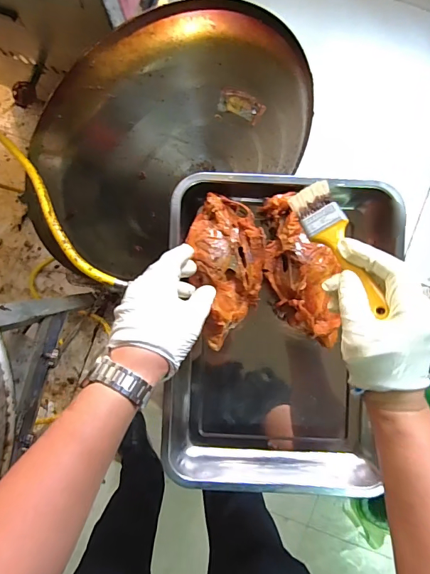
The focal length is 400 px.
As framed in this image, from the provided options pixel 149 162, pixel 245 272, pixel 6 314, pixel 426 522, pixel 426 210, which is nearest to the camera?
pixel 426 522

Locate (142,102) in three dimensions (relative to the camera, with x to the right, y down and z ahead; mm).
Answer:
(-127, -324, 677)

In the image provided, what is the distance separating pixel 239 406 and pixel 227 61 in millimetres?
589

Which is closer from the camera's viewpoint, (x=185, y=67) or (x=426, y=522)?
(x=426, y=522)

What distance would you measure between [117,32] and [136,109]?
0.12 m

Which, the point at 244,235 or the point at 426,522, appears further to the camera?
the point at 244,235

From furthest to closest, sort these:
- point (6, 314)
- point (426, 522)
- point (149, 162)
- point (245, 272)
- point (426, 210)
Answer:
1. point (426, 210)
2. point (149, 162)
3. point (6, 314)
4. point (245, 272)
5. point (426, 522)

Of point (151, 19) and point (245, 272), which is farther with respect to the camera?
point (151, 19)

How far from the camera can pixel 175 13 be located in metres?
0.63

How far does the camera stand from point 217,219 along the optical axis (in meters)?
0.50

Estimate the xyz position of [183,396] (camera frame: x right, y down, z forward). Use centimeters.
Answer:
(-4.2, 14.4, 53.8)

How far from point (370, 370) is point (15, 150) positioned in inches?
25.19

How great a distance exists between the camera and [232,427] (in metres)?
0.55

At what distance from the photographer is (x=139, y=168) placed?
76.6 cm

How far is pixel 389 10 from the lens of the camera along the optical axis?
125.0cm

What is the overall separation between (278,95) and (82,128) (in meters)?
0.41

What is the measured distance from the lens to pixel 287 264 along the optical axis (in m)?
0.50

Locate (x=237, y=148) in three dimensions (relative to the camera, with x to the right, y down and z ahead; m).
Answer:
(0.049, -0.299, 0.849)

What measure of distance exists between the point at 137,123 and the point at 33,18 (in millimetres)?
359

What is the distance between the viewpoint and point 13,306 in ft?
2.15

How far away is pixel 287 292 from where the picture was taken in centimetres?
50.7

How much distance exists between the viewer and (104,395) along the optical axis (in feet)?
1.12

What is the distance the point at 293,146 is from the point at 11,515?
904 millimetres
